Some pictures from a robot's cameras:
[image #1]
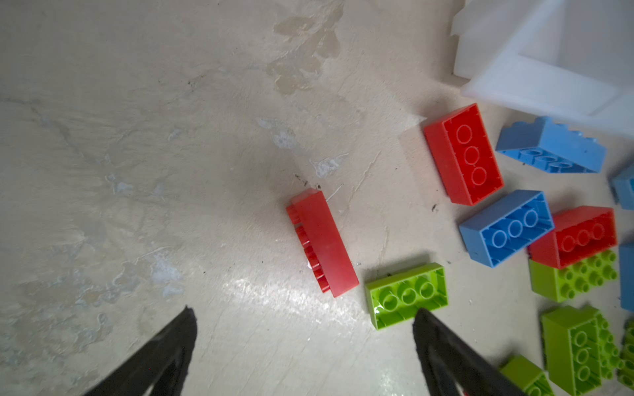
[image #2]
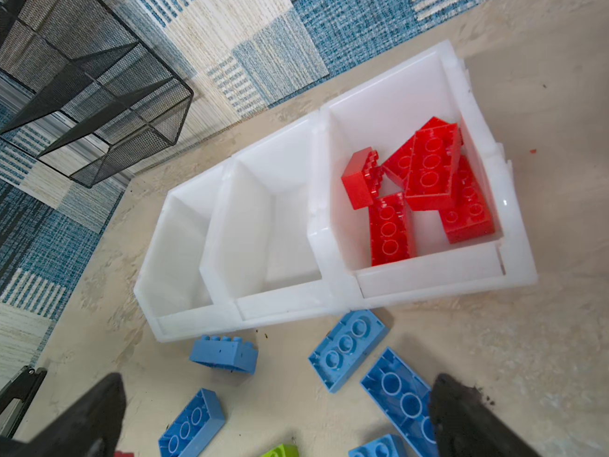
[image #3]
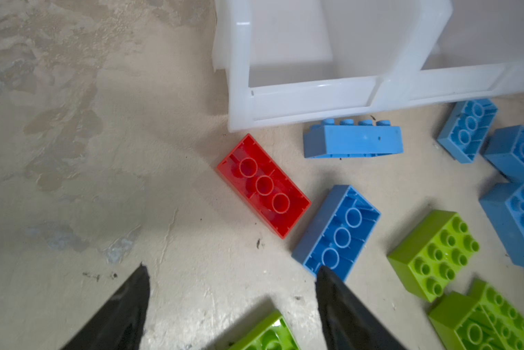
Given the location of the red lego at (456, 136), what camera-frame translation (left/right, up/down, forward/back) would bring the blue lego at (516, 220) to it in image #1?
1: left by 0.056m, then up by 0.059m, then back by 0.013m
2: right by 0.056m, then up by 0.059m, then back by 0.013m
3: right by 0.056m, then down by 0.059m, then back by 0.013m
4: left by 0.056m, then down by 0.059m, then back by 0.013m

1

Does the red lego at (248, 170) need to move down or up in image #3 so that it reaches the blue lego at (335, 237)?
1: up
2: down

2

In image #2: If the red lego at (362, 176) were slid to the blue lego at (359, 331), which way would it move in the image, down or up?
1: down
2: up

1

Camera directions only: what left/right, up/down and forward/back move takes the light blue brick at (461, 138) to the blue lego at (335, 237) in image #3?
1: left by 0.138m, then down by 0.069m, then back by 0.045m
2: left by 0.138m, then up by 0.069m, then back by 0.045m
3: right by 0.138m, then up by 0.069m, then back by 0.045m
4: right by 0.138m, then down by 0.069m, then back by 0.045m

1

